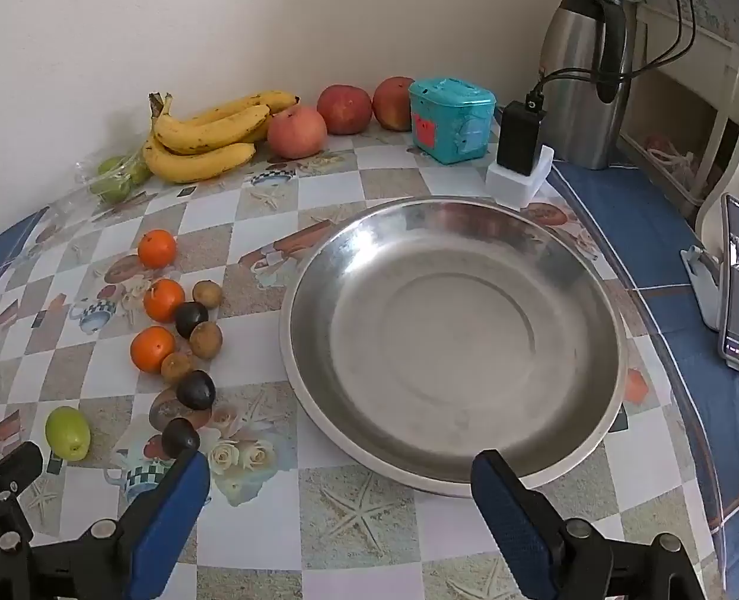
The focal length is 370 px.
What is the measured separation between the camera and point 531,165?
1.027 feet

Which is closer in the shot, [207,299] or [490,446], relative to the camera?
[490,446]

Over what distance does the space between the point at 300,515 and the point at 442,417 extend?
0.334 feet

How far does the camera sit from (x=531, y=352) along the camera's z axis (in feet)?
0.77

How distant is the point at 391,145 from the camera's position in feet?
1.40

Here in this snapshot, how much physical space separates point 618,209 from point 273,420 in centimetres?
41.7

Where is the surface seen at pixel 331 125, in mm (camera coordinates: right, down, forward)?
(-44, -229, 434)

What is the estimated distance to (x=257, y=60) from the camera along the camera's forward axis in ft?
1.40

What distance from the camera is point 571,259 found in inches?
9.86

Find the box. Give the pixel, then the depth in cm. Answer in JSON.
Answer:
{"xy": [452, 120], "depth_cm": 34.5}

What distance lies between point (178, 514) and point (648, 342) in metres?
0.32

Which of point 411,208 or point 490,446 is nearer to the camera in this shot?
point 490,446

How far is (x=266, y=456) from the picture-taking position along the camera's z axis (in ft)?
0.65

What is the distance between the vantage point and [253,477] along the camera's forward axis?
189 mm

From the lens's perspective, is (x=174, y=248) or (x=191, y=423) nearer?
(x=191, y=423)

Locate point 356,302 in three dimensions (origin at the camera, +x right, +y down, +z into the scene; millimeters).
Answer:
(-10, 2, 266)

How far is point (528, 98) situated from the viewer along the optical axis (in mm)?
275

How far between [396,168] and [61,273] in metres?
0.42
